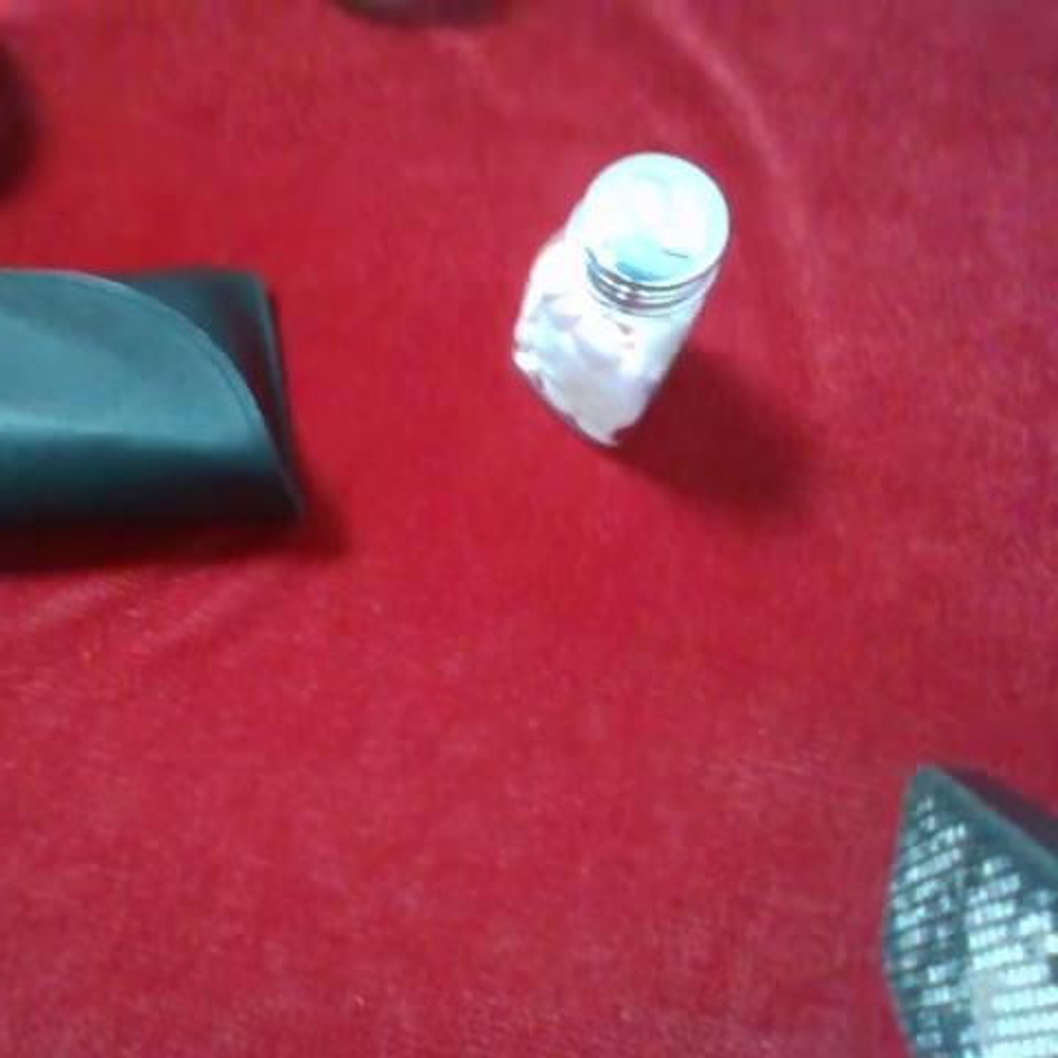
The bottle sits 29 cm from the camera.
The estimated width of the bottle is 4 cm.
